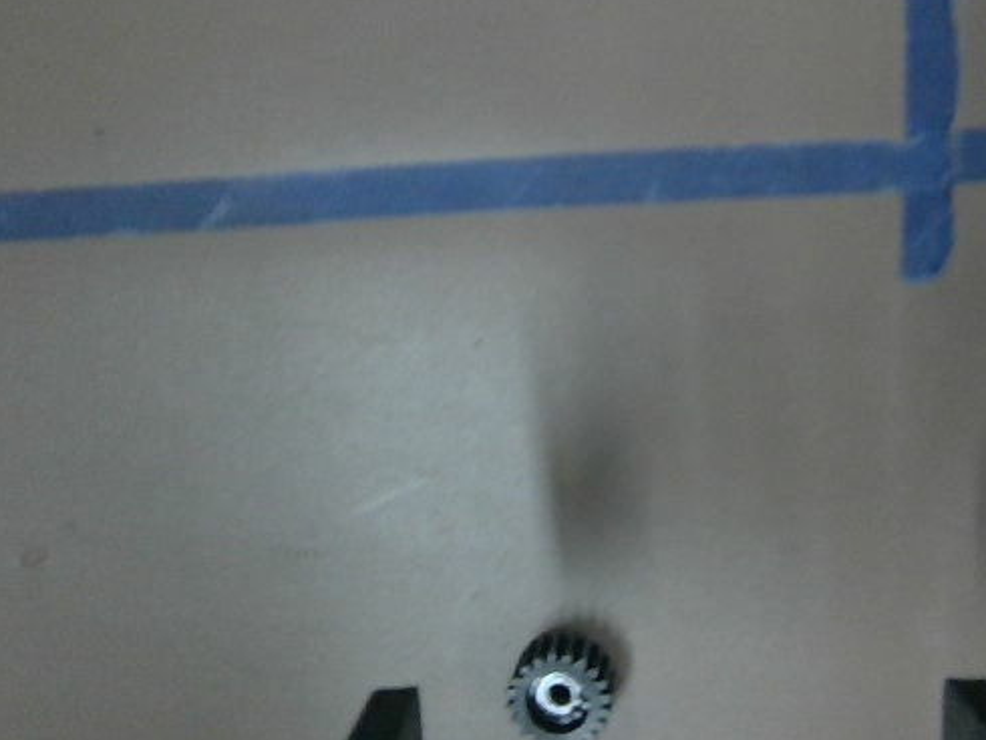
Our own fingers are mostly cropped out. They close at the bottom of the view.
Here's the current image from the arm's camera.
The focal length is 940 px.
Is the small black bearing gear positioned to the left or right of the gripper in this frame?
Left
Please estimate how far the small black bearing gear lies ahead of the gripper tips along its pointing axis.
Roughly 1.3in
